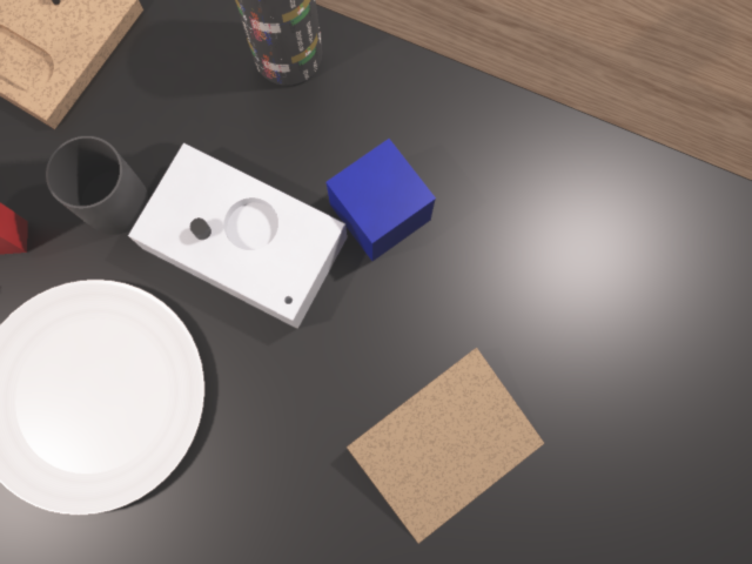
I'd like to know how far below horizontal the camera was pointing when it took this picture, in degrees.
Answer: Around 78 degrees
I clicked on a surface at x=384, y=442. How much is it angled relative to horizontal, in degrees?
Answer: Around 17 degrees
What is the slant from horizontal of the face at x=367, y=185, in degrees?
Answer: Around 0 degrees
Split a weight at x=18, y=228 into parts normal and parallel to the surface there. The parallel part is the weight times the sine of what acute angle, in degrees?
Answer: Around 90 degrees
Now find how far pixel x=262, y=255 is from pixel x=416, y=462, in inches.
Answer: Around 7 inches
